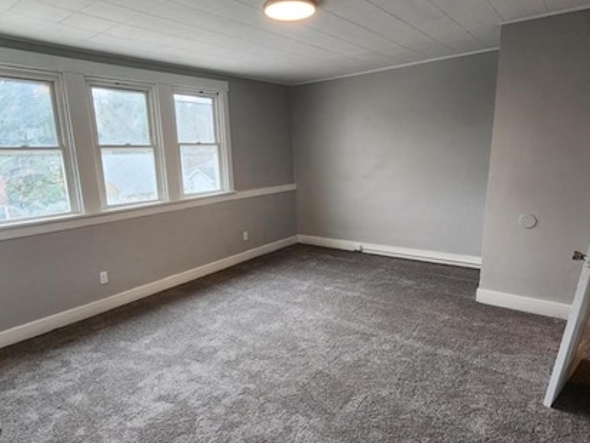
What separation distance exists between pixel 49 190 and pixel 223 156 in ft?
6.67

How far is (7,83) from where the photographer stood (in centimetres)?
301

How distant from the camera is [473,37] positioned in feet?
11.5

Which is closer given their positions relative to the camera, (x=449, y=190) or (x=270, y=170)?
(x=449, y=190)

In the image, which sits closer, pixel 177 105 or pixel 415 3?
pixel 415 3

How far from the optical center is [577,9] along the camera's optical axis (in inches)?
109

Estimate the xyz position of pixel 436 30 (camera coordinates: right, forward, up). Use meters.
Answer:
(1.19, 3.23, 1.60)

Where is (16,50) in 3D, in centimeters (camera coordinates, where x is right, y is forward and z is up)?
(-216, 295, 132)

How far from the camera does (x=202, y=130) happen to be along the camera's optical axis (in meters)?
4.58

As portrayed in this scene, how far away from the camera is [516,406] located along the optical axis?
6.76 feet

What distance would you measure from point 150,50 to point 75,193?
1.47 metres

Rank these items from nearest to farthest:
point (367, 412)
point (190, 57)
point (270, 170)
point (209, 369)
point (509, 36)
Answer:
point (367, 412)
point (209, 369)
point (509, 36)
point (190, 57)
point (270, 170)

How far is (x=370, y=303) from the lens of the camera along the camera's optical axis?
3.56 metres

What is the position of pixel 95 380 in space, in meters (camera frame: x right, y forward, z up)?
(-1.32, 2.44, -1.05)

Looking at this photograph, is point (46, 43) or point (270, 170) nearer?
point (46, 43)

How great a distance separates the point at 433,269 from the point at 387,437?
2.94 m

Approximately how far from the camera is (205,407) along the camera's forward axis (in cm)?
215

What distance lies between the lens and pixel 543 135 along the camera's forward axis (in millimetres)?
2997

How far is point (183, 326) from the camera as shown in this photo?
320 centimetres

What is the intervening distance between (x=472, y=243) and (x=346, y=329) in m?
2.27

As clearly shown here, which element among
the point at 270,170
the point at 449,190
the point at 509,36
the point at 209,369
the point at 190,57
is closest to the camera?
the point at 209,369

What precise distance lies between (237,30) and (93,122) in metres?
1.59

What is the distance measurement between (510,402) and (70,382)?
2713 millimetres
